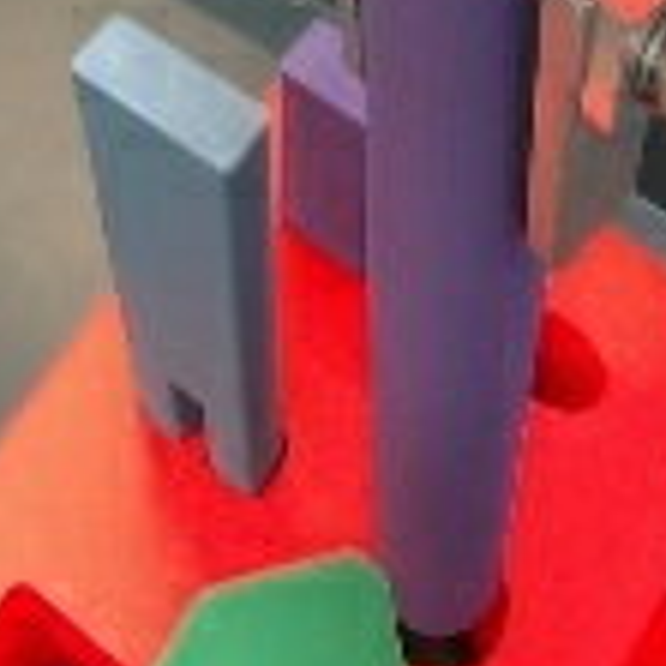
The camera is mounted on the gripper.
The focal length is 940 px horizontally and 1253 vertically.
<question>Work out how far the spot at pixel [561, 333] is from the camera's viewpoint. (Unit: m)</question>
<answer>Maybe 0.30 metres.</answer>
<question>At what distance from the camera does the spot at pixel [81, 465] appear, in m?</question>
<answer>0.27 metres.</answer>
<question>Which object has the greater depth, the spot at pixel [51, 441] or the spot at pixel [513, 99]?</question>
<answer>The spot at pixel [51, 441].</answer>
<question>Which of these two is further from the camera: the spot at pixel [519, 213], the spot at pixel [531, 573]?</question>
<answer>Probably the spot at pixel [531, 573].</answer>
